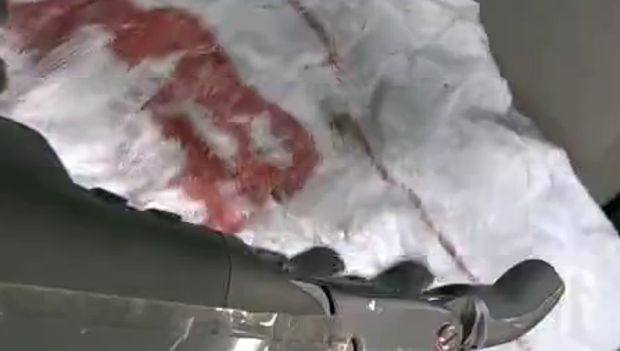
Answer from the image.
Input: From the camera, how far is pixel column 401, row 32?
Output: Approximately 23.0 centimeters.
Input: Find the depth of pixel column 619, row 329.
Output: Approximately 23.6 centimeters.
Input: What is the true 3D distance from pixel column 469, row 40 to pixel column 433, row 4?
Output: approx 2.3 centimeters
Input: What depth would a depth sensor at the camera report for pixel column 368, row 13?
Output: About 22.4 centimeters.
Input: Need depth of pixel column 433, row 4 from the camera.
Output: Looks like 22.9 centimeters.
Input: Let me know the depth of pixel column 454, row 36.
Output: It's roughly 23.6 centimeters from the lens.
Input: distance camera pixel column 469, row 40
Output: Looks like 23.9 centimeters.
